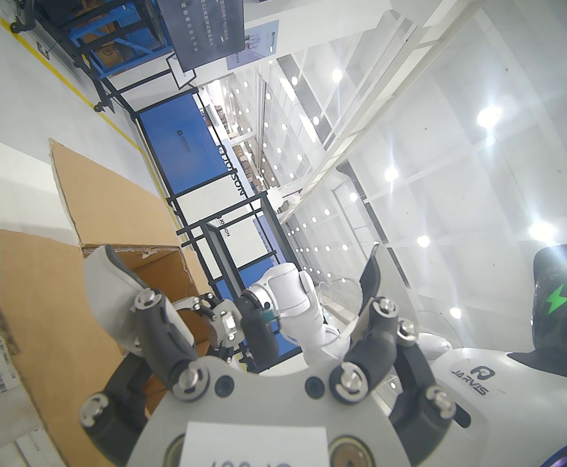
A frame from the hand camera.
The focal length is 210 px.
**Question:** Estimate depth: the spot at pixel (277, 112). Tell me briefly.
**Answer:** The depth is 5.5 metres.

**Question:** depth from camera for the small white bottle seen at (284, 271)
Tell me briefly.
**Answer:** I can't see the small white bottle here.

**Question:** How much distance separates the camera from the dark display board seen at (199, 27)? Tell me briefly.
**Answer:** Roughly 1.9 metres.

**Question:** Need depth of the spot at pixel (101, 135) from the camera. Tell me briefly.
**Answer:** 2.0 metres from the camera.

